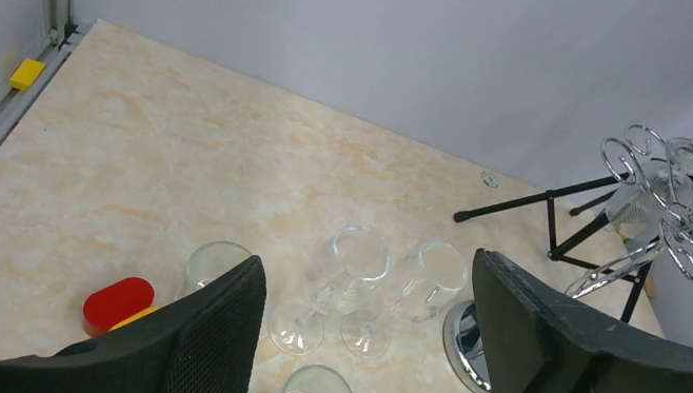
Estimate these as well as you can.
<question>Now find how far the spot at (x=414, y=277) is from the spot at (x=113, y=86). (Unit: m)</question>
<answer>Straight line: 0.493 m.</answer>
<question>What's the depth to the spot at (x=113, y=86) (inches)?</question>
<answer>Estimated at 25.4 in.</answer>
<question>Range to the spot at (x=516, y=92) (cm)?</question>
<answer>Estimated at 78.9 cm.</answer>
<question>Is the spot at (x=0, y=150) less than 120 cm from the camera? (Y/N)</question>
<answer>Y</answer>
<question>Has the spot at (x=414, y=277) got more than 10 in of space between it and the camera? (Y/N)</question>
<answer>Y</answer>
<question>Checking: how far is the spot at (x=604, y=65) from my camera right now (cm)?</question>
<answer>74.4 cm from the camera.</answer>
